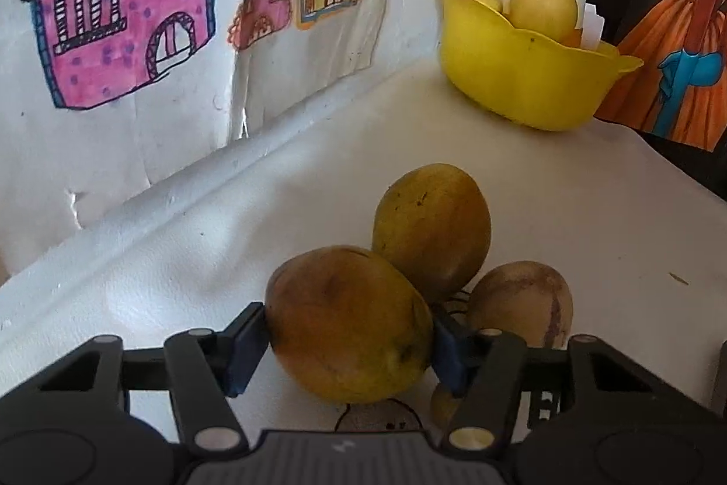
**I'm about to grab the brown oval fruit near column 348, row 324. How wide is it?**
about 4.8cm

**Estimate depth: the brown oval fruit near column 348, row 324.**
about 11.6cm

